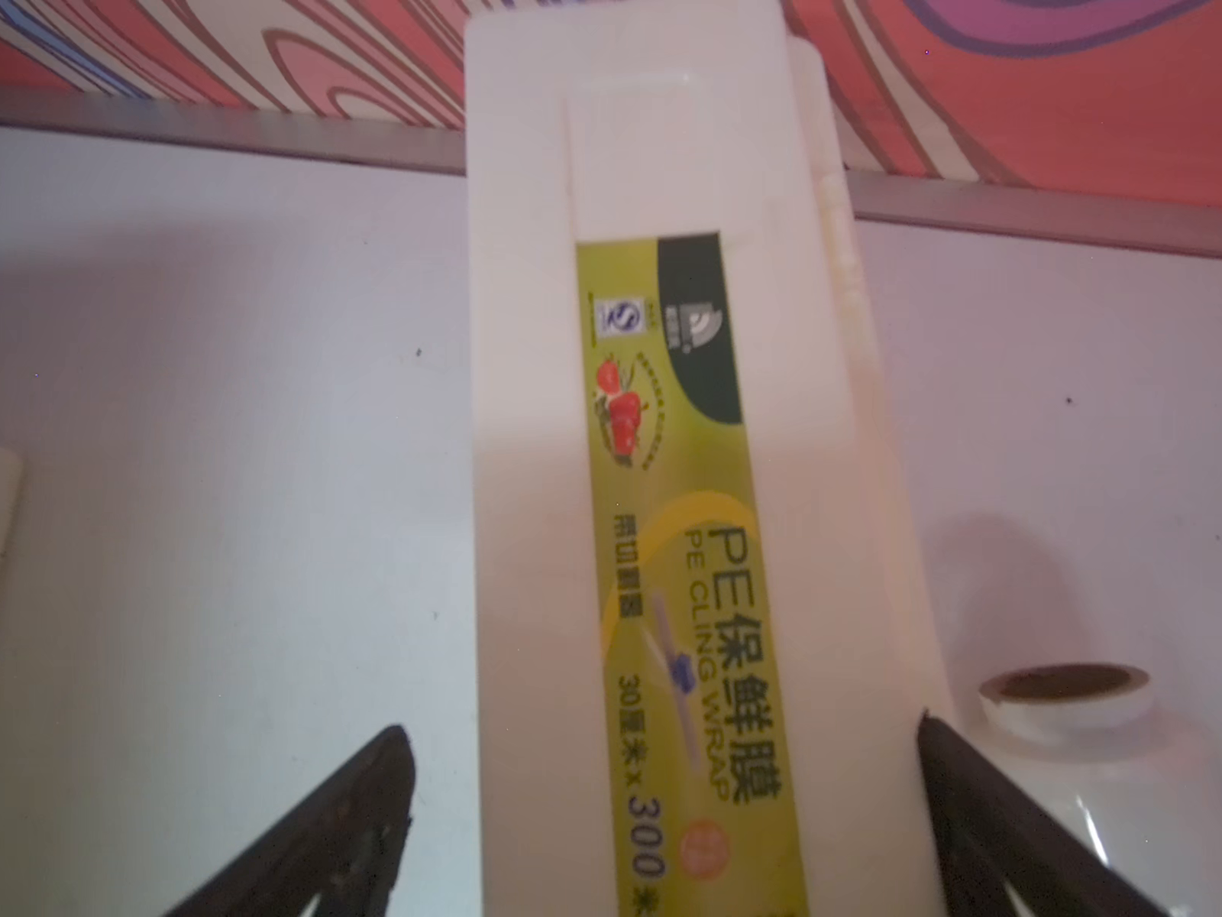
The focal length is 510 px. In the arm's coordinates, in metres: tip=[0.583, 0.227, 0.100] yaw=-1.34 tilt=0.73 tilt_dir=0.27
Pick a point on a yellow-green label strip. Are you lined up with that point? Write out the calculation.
Yellow-green label strip: pixel (670, 557)
Where the gripper would land, going straight down: (672, 751)
Offset right in the picture ~ -0.001 m
Offset up in the picture ~ 0.032 m
Picture right, in the arm's axes = (cos(yaw), sin(yaw)) = (cos(-1.34), sin(-1.34)) = (0.229, -0.973)
Picture up, in the arm's axes = (-sin(yaw), cos(yaw)) = (0.973, 0.229)
Move = offset right * picture right + offset up * picture up = -0.001 * (0.229, -0.973) + 0.032 * (0.973, 0.229) = (0.031, 0.008) m
Goal = tip + move = (0.583, 0.227) + (0.031, 0.008) = (0.614, 0.235) m
Distance to move = sqrt(0.031**2 + 0.008**2) = 0.032 m
Lined up (within 0.02 m)? 0.032 >= 0.02, so no
